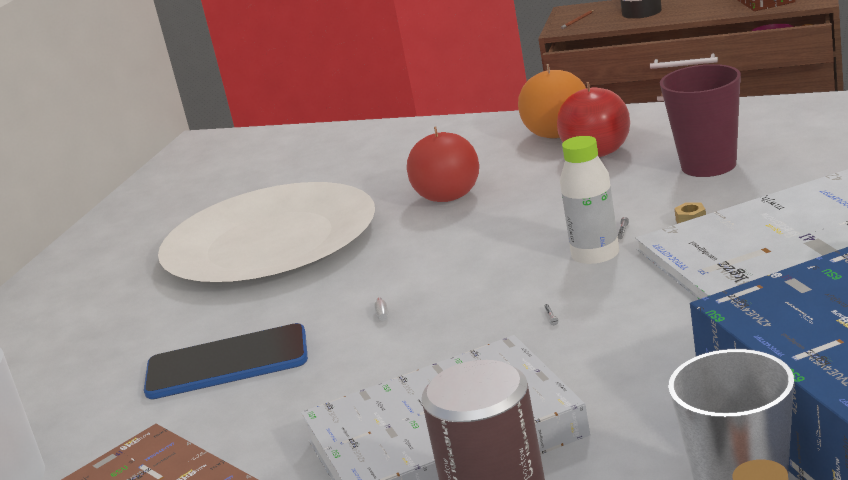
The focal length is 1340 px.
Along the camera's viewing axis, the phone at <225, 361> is 1148 mm out.
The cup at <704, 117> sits 1288 mm from the camera.
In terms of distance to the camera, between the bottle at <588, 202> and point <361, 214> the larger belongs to point <361, 214>.
